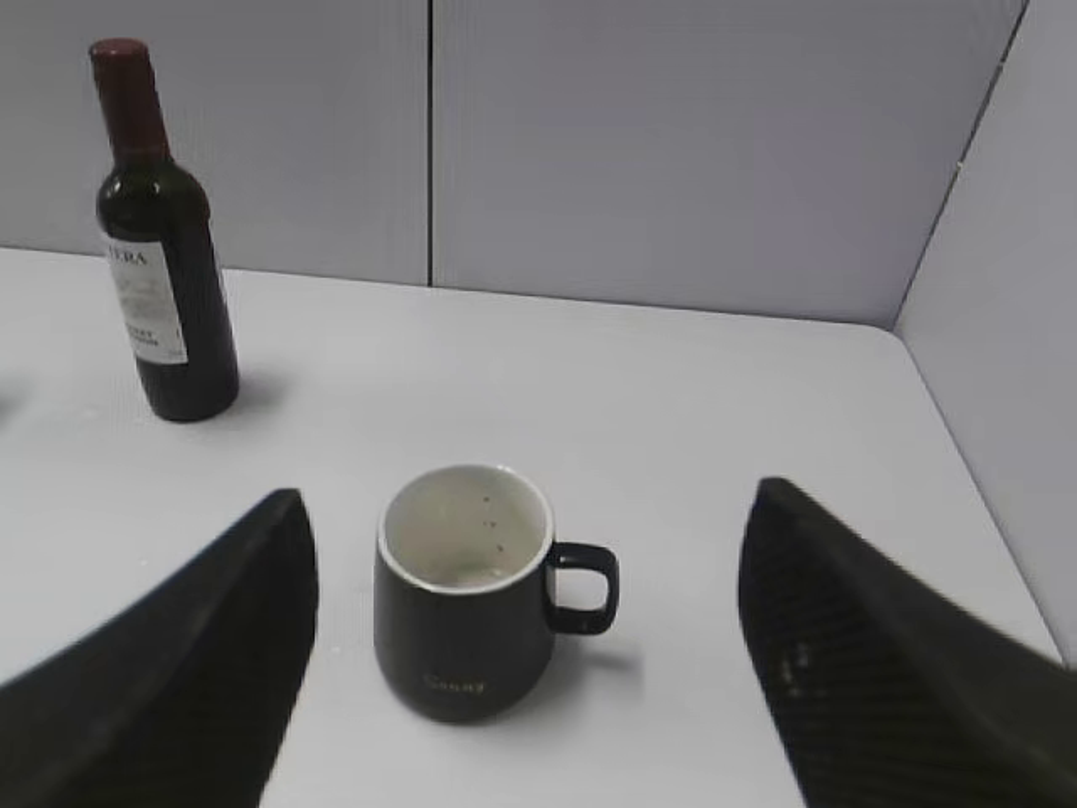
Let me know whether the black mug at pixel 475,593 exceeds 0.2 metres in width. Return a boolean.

false

